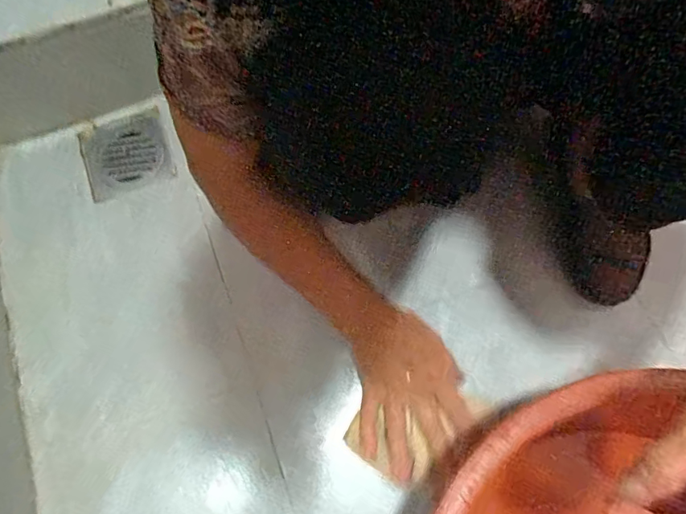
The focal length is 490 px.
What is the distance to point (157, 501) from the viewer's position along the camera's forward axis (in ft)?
1.432

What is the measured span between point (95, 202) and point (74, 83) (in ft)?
0.532

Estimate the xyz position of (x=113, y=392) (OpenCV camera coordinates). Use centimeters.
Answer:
(-23.0, 13.6, 47.2)

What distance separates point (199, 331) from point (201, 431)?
0.331ft

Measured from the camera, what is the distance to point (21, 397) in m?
0.468

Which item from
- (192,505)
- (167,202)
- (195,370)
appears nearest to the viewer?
(192,505)

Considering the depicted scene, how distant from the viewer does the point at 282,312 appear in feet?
1.660

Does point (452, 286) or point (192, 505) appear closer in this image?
point (192, 505)

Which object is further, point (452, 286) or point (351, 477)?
point (452, 286)

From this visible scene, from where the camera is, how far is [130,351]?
49.1 centimetres

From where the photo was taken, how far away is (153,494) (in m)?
0.439

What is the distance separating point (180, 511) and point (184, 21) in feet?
1.348

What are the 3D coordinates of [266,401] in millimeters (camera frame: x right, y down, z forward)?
(-77, 145, 479)

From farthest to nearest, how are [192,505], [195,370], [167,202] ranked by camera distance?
1. [167,202]
2. [195,370]
3. [192,505]

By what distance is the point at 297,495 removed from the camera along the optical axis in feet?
1.466

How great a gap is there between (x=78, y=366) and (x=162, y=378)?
0.290 ft

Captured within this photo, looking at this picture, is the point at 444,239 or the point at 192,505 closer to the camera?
the point at 192,505

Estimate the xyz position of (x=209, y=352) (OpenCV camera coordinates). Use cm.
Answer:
(-13.8, 9.9, 49.2)

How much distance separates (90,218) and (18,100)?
0.152 meters

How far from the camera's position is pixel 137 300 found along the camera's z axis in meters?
0.512

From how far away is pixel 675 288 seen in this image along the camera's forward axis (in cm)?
51.3

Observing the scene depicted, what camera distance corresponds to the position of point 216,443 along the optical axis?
0.456m

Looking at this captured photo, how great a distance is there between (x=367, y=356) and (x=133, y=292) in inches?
10.43
